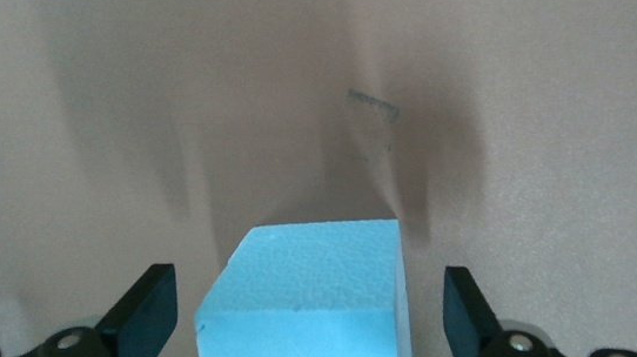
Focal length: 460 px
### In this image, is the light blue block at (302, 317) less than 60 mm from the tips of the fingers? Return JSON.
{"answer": true}

